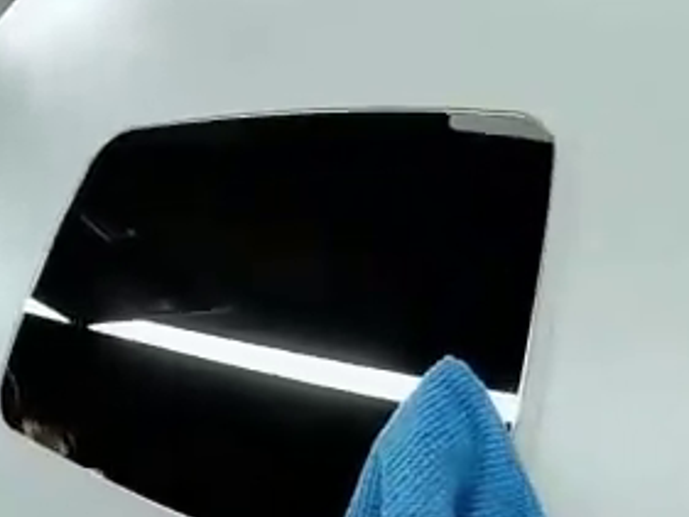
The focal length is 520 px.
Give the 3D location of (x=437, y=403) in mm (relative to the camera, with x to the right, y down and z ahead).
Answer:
(21, 32, 111)

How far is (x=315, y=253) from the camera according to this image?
0.17 meters

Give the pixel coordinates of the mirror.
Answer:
[295,283]

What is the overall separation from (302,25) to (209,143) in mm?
81

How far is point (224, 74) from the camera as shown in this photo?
0.800ft

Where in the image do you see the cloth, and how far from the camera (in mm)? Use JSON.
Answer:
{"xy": [442, 466], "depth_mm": 99}

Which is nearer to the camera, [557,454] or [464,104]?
[557,454]

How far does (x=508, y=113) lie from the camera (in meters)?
0.17

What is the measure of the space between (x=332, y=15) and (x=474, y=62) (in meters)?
0.09

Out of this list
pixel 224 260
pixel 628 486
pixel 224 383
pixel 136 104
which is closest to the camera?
pixel 628 486

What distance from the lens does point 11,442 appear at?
7.43 inches

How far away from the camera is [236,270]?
178mm

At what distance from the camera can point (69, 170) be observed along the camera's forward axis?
0.26 metres

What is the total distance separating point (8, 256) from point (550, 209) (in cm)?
27.2

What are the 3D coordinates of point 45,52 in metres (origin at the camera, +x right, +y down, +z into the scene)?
(-0.269, -0.194, 0.382)

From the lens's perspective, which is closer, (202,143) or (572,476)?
(572,476)

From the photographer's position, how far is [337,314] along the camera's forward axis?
0.514ft

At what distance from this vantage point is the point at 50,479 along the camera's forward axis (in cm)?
17.2

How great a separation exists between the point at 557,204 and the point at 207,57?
199 millimetres
